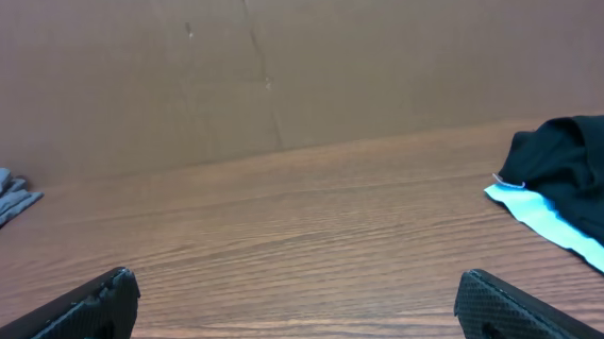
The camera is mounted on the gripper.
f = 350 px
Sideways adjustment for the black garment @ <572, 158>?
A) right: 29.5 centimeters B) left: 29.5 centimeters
A)

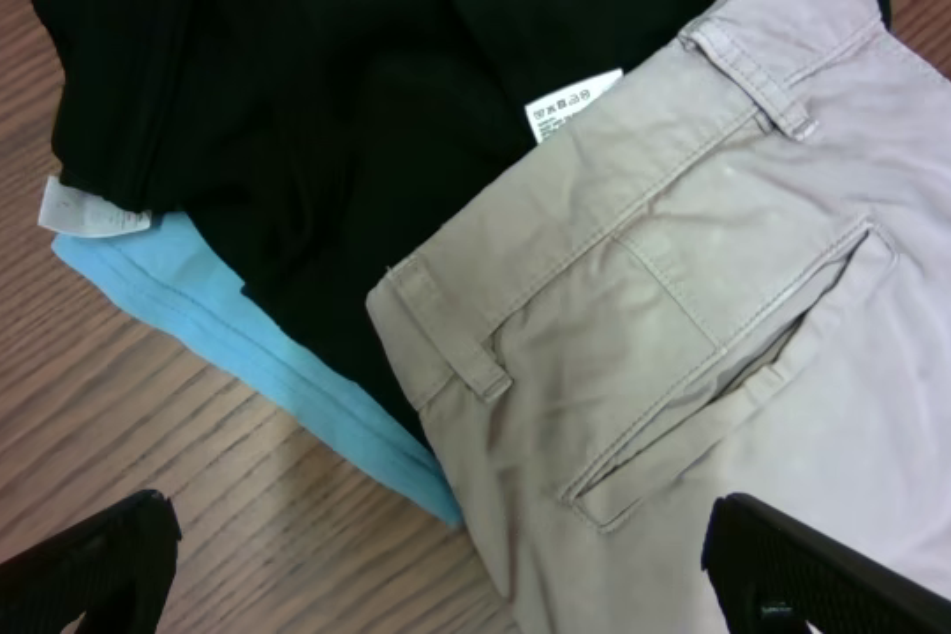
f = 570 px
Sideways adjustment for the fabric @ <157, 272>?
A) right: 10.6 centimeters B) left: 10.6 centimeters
B)

